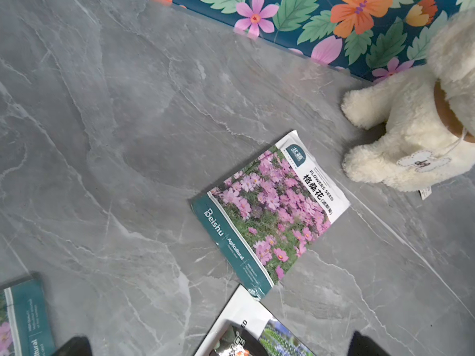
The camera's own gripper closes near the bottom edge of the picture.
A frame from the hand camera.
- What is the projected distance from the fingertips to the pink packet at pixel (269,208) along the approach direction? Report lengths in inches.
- 7.9 inches.
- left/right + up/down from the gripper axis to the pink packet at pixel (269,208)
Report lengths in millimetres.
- Right 49 millimetres, down 59 millimetres.
